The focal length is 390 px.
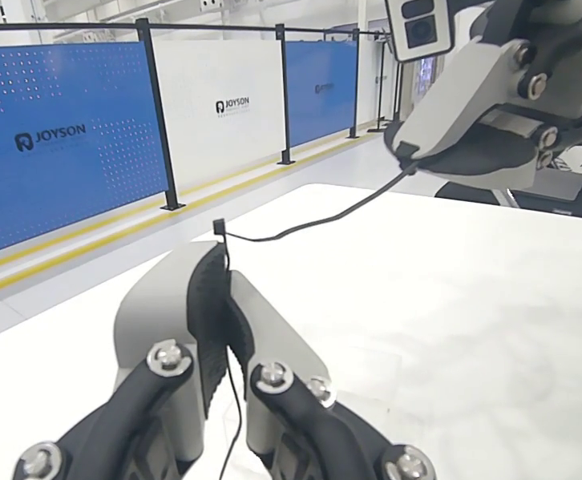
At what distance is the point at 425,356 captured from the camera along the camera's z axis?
33.3 cm

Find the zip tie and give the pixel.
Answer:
[220,228]

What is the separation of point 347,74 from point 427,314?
4142 mm

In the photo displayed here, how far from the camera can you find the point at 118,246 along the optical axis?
2.12m

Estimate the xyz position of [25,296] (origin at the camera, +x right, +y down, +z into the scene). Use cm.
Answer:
(-125.6, 25.9, 160.8)

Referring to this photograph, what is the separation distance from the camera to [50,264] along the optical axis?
185.6cm

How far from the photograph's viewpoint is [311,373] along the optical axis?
0.09 meters

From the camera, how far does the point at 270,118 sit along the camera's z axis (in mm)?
3331

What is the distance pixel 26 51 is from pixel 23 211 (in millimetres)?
775

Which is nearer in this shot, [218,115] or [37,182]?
[37,182]

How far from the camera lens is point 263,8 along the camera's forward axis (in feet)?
16.90

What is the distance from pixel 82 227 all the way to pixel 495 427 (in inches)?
93.50

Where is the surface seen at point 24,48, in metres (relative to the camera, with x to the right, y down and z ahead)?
(-1.254, -0.929, 1.660)

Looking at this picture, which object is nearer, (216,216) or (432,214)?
(432,214)

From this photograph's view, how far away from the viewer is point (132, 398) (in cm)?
7.5

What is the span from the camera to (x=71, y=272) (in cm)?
181.0

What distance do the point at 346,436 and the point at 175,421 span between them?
0.124 ft
